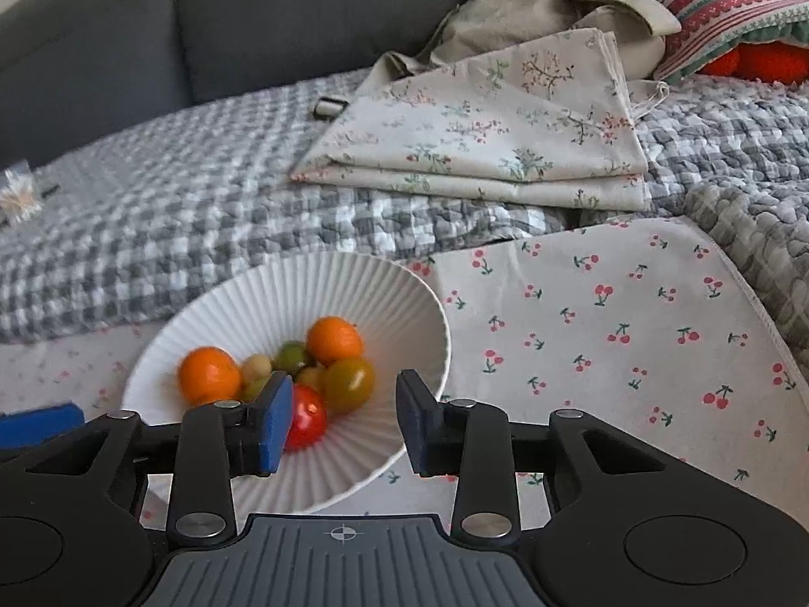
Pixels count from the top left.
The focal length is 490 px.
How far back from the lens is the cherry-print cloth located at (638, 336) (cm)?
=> Roughly 25.7 centimeters.
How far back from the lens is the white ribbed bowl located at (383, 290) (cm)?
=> Roughly 32.9 centimeters.
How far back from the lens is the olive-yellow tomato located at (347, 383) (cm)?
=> Roughly 27.4 centimeters.
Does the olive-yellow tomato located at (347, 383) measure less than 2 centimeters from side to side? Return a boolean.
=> false
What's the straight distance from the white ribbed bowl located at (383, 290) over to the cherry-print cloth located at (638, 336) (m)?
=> I get 0.171 meters.
